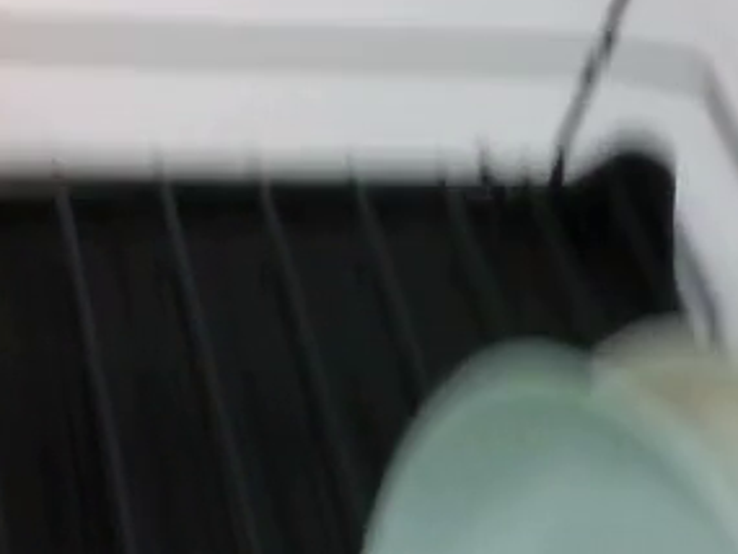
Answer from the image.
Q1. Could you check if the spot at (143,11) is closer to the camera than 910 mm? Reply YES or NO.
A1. YES

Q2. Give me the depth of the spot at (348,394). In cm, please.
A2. About 40.4 cm

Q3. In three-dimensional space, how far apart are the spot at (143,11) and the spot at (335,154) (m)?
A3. About 0.073 m

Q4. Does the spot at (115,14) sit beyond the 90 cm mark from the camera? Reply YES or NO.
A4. NO

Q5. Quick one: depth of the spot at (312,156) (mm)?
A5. About 458 mm

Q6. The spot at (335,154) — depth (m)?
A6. About 0.461 m

